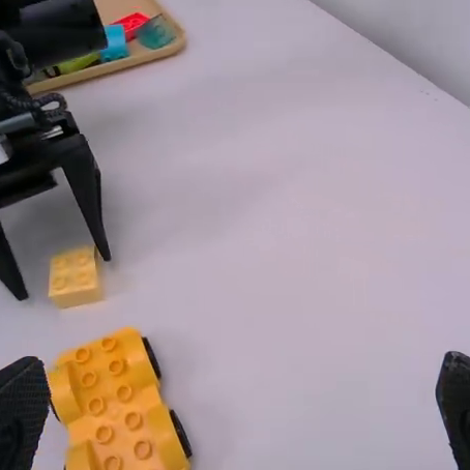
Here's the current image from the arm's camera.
lateral gap to the yellow block (mm) ... left: 112
side shift to align with the orange wheeled chassis (mm) ... left: 66
vertical aim offset for the orange wheeled chassis, gripper frame (mm) ... down: 114
